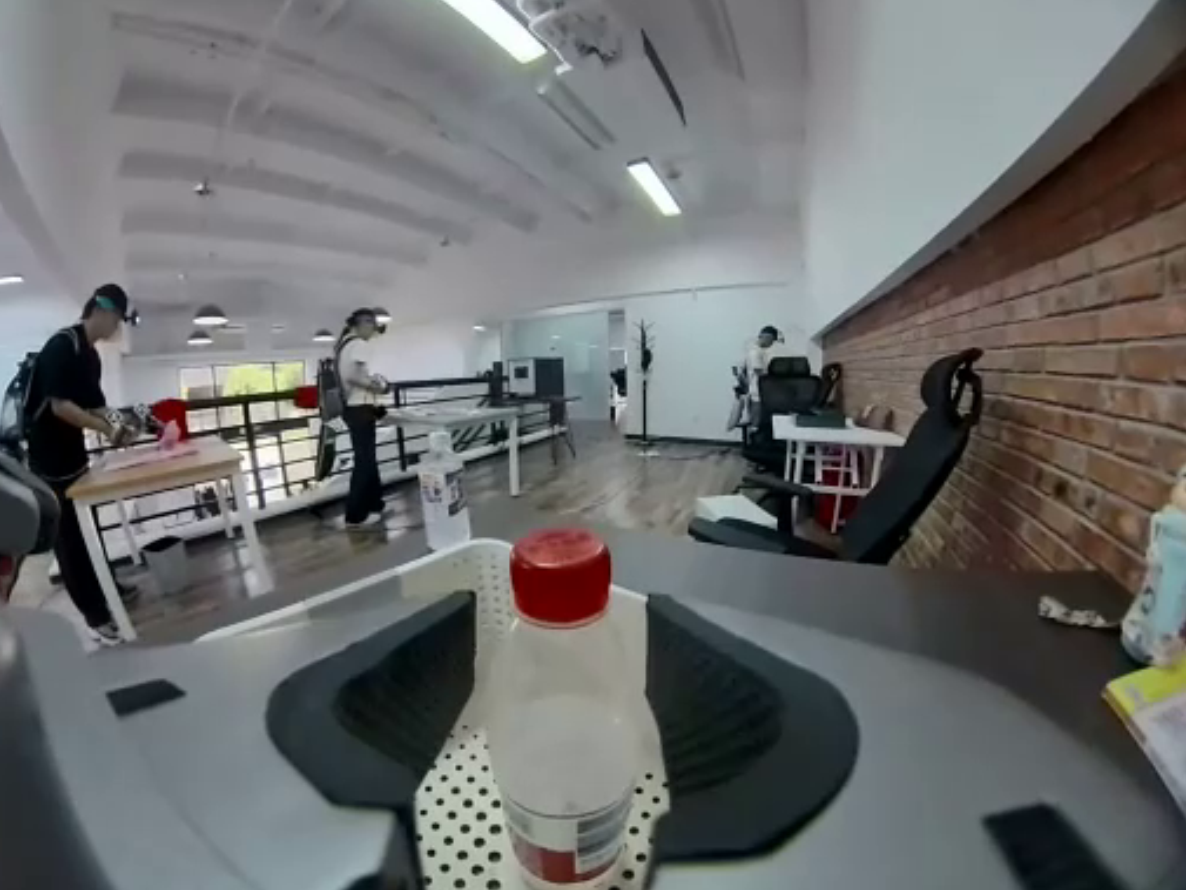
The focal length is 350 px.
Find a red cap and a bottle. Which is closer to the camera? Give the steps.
Red cap: pixel (560, 569), depth ~ 10.0 cm
Bottle: pixel (440, 473), depth ~ 55.0 cm
Comparison: 10.0 < 55.0
Closer to the camera: red cap
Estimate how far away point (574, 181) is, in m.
4.08
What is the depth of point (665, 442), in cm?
492.4
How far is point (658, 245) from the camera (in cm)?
461.1
